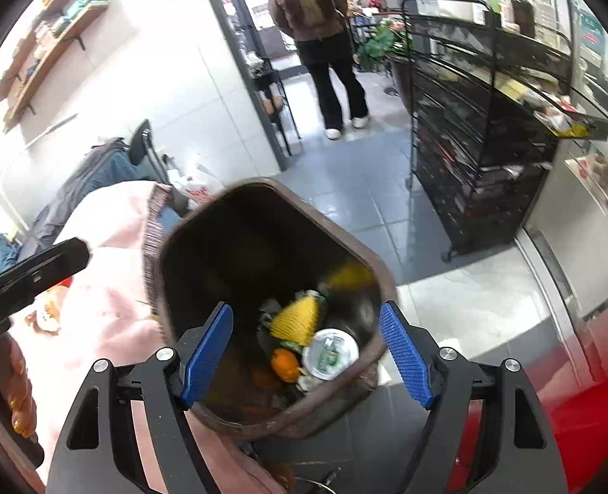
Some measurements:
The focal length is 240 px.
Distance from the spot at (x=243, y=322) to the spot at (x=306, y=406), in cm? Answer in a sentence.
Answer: The Euclidean distance from the spot at (x=306, y=406) to the spot at (x=243, y=322) measures 38.0 centimeters.
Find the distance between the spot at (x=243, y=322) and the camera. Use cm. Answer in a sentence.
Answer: The distance between the lens and the spot at (x=243, y=322) is 49.9 centimeters.
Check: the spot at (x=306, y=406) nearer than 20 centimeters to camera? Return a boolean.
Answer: True
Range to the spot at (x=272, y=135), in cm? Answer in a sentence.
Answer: The spot at (x=272, y=135) is at a depth of 126.8 centimeters.
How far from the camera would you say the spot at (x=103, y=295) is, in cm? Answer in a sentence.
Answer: In camera coordinates, the spot at (x=103, y=295) has a depth of 20.5 centimeters.
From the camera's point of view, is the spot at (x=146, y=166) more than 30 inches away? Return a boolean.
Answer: True
